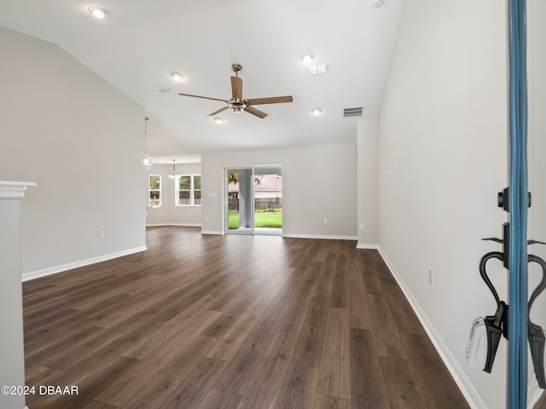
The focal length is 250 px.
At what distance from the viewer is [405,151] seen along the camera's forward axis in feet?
8.93

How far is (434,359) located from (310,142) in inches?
222

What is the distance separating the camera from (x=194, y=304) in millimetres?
2484

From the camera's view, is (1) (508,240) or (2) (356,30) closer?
(1) (508,240)

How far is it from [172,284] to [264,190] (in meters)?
4.82

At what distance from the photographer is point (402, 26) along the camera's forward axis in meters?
2.94

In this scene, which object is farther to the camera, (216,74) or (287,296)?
(216,74)

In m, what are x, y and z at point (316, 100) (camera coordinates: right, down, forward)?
(0.84, -2.01, 4.76)

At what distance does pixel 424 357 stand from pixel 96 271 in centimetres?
427

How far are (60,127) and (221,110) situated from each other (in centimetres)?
245

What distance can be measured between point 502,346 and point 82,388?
2.11 meters

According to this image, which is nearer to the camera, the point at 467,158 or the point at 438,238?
the point at 467,158

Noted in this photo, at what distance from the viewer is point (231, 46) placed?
3.53 metres

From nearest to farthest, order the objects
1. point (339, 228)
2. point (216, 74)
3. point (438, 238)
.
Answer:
point (438, 238) → point (216, 74) → point (339, 228)

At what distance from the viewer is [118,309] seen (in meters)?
2.38

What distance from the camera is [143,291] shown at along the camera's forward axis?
2867 mm

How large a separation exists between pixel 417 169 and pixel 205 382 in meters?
2.33

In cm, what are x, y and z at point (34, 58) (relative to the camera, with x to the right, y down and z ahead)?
(-332, -204, 342)

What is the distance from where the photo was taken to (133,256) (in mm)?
4711

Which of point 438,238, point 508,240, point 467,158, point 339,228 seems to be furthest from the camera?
point 339,228

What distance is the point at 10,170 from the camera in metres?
3.18

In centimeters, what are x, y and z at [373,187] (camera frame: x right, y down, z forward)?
(216, -36, 529)

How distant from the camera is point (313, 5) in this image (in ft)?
9.35
